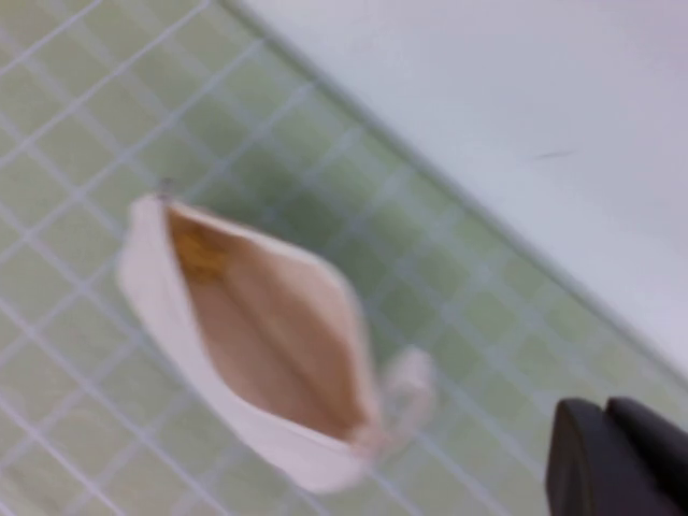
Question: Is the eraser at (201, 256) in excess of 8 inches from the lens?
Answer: Yep.

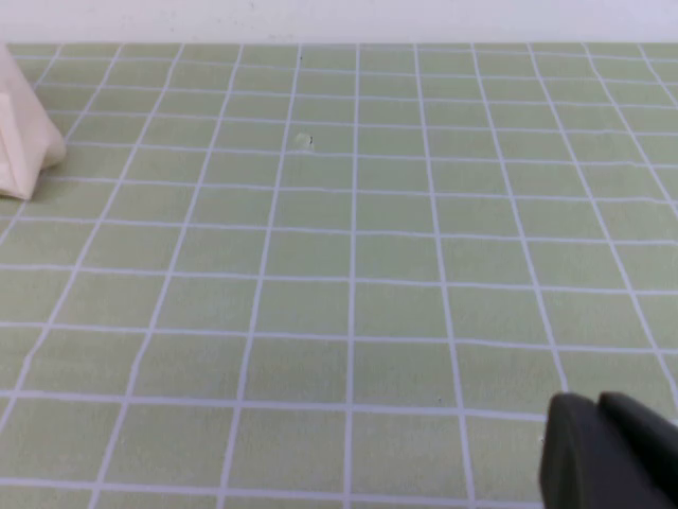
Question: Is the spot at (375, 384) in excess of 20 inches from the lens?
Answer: Nope.

